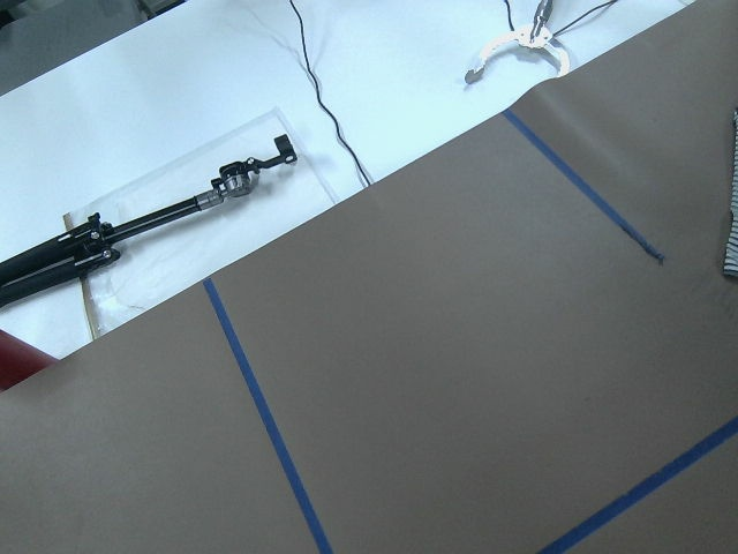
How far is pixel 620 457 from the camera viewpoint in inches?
17.73

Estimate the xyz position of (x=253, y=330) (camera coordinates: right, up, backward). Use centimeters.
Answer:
(-12.2, -5.3, -56.2)

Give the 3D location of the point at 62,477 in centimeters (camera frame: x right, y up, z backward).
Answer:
(-29.7, -19.1, -51.7)

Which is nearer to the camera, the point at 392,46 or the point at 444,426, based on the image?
the point at 444,426

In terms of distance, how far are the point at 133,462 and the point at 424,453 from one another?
0.279 metres

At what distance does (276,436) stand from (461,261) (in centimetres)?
25.6

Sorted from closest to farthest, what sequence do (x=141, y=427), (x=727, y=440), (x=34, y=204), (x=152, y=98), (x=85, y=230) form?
(x=727, y=440)
(x=141, y=427)
(x=85, y=230)
(x=34, y=204)
(x=152, y=98)

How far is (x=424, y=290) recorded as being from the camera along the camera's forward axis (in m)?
0.554

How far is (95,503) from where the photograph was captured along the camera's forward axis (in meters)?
0.500

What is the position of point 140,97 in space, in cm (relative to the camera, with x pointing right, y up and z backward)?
(-39.6, 31.5, -92.5)

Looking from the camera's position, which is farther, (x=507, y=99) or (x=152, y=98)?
(x=152, y=98)

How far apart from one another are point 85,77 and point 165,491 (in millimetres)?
809

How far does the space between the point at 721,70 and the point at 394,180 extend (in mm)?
407

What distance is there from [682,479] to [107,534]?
49.9 cm

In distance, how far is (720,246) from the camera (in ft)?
1.725

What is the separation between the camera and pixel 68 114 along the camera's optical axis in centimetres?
93.3

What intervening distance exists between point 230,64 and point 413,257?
0.578 metres

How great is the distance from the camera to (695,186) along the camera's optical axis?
1.840ft

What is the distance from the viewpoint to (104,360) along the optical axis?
0.571 metres

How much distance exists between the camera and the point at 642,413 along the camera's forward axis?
0.464 meters

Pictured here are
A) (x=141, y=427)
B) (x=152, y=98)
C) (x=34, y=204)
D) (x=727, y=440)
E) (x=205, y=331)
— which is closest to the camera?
(x=727, y=440)

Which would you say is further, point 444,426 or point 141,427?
point 141,427

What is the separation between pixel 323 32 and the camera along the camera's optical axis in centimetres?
93.2
